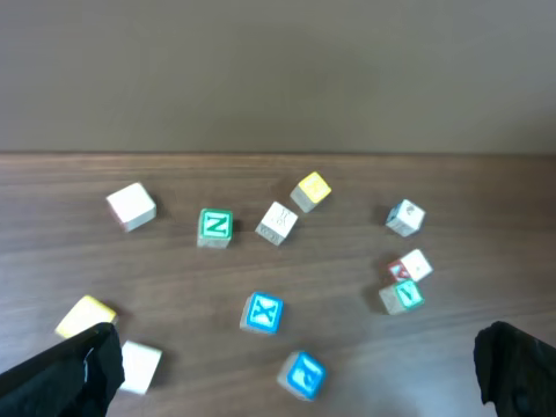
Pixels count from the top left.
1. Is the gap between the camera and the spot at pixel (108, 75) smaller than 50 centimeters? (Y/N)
Y
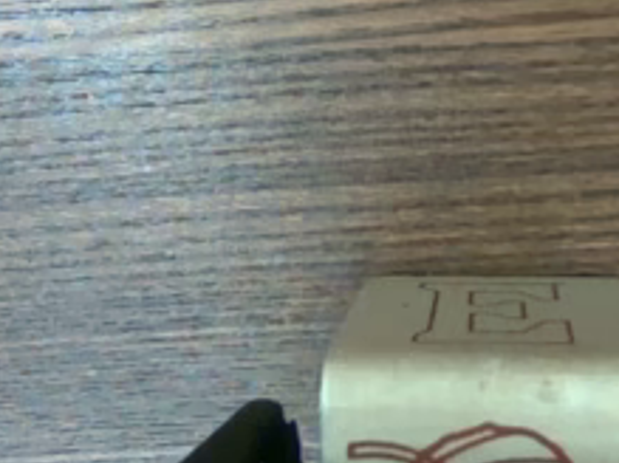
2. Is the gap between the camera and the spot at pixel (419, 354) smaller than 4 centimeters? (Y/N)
N
